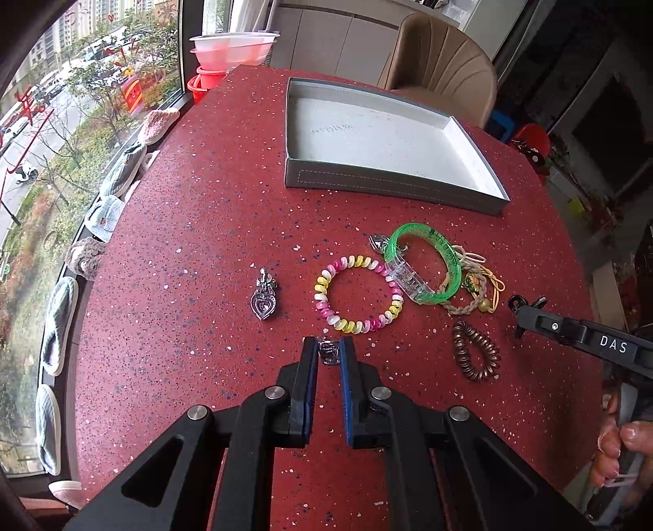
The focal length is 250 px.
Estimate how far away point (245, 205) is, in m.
0.210
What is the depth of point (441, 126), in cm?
35.4
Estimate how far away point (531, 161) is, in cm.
121.2
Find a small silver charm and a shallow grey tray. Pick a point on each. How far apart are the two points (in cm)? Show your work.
Small silver charm: pixel (264, 299), depth ≈ 17.4 cm
Shallow grey tray: pixel (352, 139), depth ≈ 28.1 cm
Offset across the image ≈ 20.4 cm
Depth offset = 28.1 - 17.4 = 10.7 cm
Distance = √(offset across the image² + depth offset²) = √(20.4² + 10.7²) = 23.0 cm
